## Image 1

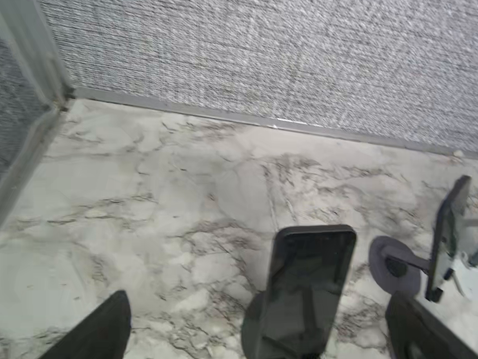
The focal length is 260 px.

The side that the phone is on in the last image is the right.
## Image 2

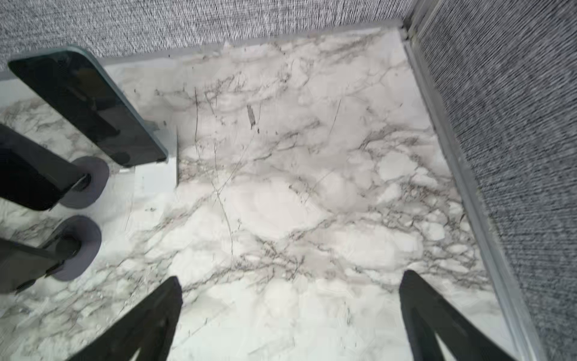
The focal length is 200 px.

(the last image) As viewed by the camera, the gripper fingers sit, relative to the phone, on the right.
